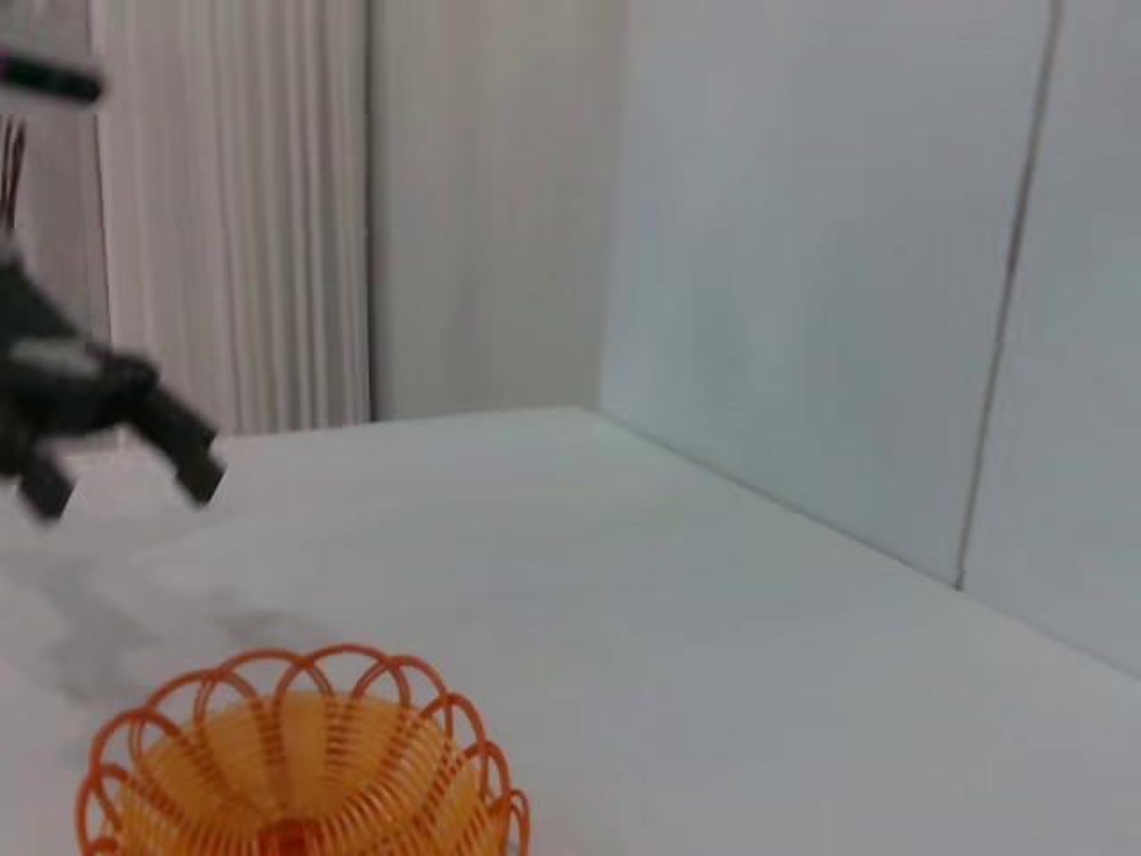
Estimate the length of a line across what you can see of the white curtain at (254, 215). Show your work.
True size ≈ 37.5 cm
Edge pixels: (106, 217), (364, 214)
Size in the image = √((364 - 106)² + (217 - 214)²) = 258 px
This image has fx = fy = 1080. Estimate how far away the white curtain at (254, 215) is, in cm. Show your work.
Depth = focal length · true size / size in the image = 1080 · 37.5 / 258 = 157.0 cm
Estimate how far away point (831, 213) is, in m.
0.666
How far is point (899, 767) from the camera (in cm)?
42.3
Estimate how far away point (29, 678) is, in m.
0.466
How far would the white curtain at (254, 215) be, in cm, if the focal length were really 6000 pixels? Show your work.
Depth = focal length · true size / size in the image = 6000 · 37.5 / 258 = 872.1 cm
